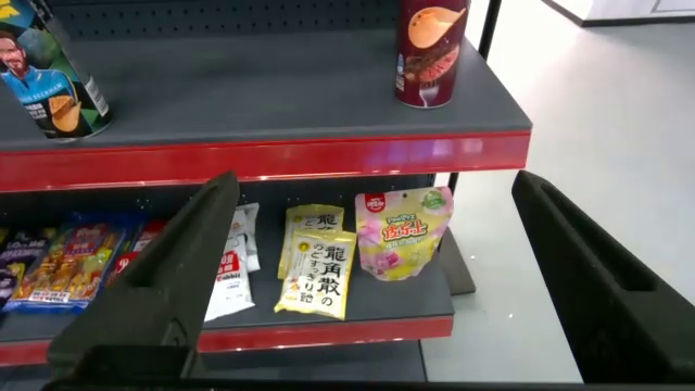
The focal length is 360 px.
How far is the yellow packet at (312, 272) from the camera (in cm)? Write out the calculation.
Actual span ≈ 12.0 cm
Endpoints: (290, 269), (348, 277)
Span in the image = √((348 - 290)² + (277 - 269)²) = 59 px
Distance = focal length × actual span / span in the image = 360 × 12.0 / 59 = 73.2 cm
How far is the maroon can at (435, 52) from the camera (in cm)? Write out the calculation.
Actual span ≈ 6.2 cm
Endpoints: (397, 47), (459, 56)
Span in the image = √((459 - 397)² + (56 - 47)²) = 63 px
Distance = focal length × actual span / span in the image = 360 × 6.2 / 63 = 35.4 cm
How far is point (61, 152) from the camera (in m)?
0.34
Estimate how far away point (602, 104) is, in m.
2.20
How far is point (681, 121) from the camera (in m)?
2.09
